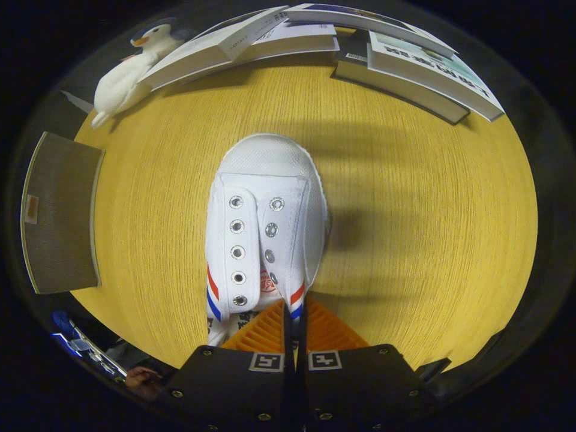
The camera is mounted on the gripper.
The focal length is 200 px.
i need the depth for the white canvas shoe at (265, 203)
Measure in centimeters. Its depth is about 13 centimeters.
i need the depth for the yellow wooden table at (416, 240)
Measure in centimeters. Its depth is about 15 centimeters.
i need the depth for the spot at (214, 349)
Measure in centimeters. Its depth is about 6 centimeters.
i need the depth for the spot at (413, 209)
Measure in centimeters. Its depth is about 15 centimeters.
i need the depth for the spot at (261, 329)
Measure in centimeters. Its depth is about 9 centimeters.
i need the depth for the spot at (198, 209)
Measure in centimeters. Its depth is about 18 centimeters.
